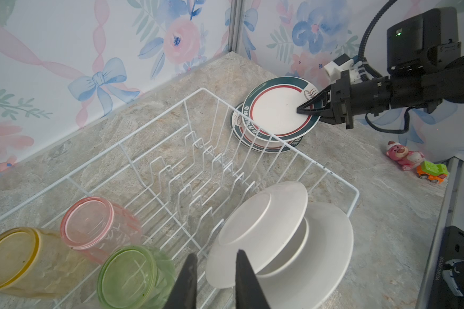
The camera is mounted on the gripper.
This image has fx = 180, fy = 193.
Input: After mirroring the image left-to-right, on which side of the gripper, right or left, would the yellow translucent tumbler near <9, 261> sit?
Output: right
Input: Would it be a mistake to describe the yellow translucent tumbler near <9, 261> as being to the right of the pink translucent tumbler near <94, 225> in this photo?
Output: yes
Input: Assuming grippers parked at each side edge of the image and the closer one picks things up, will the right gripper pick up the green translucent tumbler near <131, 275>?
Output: no
